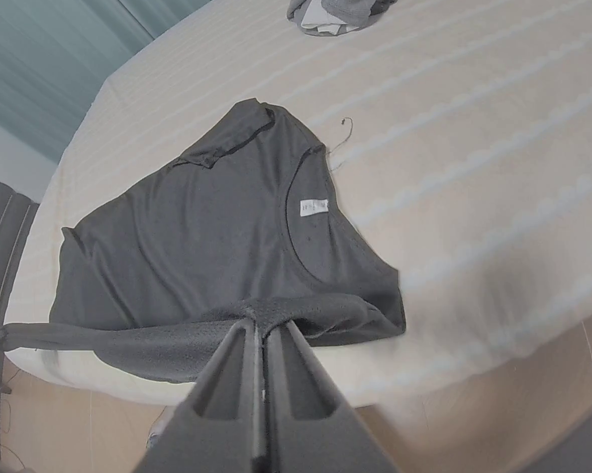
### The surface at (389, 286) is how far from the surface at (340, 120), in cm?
21.0 centimetres

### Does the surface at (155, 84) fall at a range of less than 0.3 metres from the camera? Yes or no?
no

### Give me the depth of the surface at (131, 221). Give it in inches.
15.6 inches

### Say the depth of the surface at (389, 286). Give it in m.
0.222 metres

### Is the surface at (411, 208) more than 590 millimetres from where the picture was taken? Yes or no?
no

